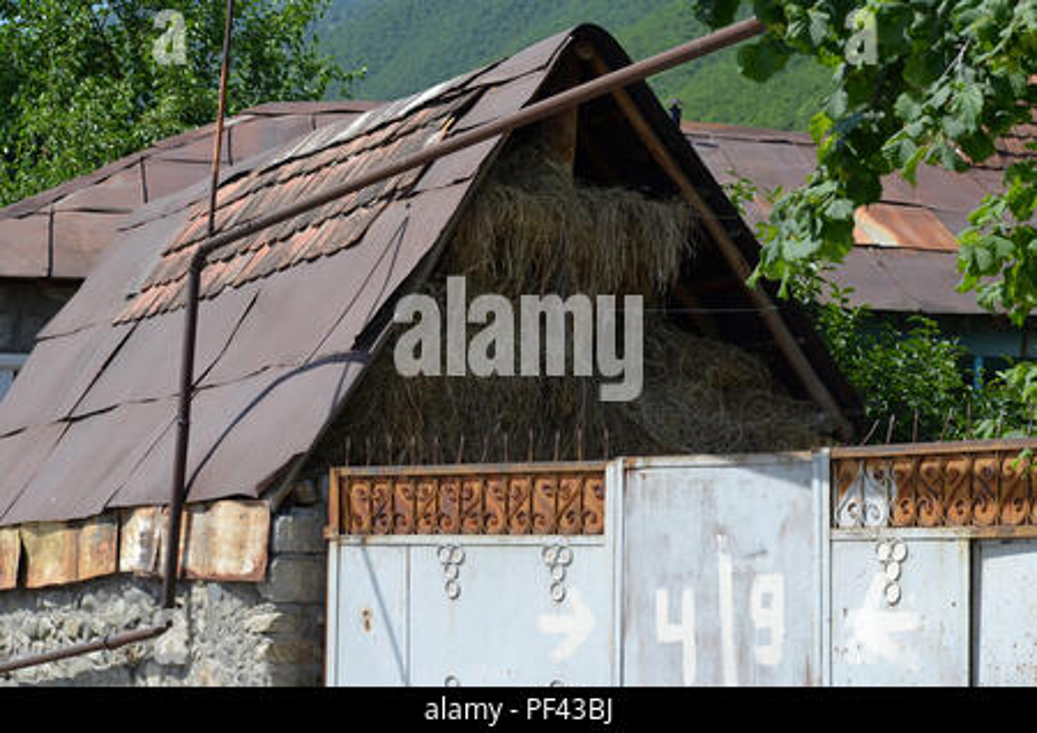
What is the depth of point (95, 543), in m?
12.819
